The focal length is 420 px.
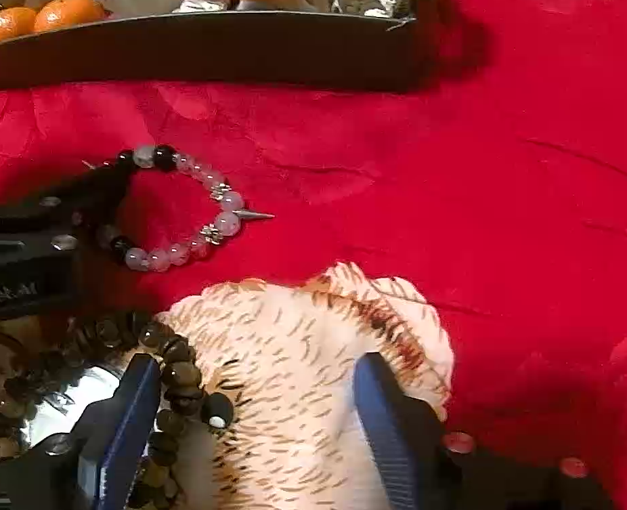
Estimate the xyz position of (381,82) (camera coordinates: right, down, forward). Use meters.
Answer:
(0.028, -0.067, 0.152)

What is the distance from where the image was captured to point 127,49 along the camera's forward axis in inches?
6.03

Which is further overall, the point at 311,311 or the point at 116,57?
the point at 116,57

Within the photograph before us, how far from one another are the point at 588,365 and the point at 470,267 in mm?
52

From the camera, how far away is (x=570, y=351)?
111mm

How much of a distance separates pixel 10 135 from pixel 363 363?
200 millimetres

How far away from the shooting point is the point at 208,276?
5.20 inches

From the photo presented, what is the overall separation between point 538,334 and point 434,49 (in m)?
0.124

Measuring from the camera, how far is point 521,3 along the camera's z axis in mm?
169

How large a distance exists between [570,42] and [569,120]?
0.182ft

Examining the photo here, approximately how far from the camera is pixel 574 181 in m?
0.133

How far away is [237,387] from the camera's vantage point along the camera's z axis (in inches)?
4.59

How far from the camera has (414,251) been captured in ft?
0.426

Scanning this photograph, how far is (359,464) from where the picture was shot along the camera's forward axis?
0.104 metres

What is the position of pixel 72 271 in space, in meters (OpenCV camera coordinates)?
(-0.065, 0.004, 0.099)

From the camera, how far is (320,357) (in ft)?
0.388

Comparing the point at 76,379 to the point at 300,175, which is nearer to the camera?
the point at 76,379

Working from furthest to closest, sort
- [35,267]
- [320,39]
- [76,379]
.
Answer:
[320,39] → [76,379] → [35,267]

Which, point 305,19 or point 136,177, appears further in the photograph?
point 136,177

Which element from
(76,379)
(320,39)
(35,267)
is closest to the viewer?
(35,267)

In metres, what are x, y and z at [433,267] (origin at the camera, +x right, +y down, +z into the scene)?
(0.038, 0.004, 0.127)

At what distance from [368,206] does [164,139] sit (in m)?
0.086
